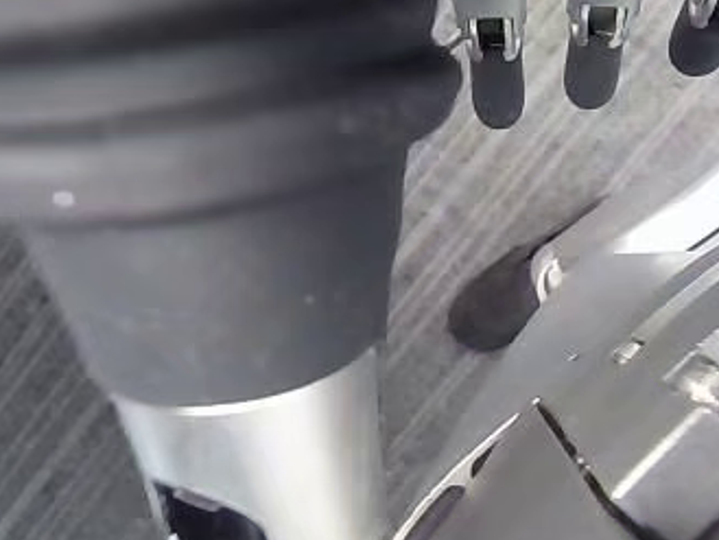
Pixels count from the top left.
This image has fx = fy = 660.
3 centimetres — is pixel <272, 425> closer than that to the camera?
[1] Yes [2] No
[2]
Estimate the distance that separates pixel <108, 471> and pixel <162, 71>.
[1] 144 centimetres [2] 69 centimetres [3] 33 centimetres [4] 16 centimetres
[2]
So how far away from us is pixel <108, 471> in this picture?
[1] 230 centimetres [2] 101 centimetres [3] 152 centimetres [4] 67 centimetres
[4]
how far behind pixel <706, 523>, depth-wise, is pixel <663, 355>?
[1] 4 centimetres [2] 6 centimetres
[2]
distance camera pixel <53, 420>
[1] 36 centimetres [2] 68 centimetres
[2]
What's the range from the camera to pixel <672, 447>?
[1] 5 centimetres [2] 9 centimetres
[2]
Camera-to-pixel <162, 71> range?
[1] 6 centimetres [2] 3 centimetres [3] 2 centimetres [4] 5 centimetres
[4]
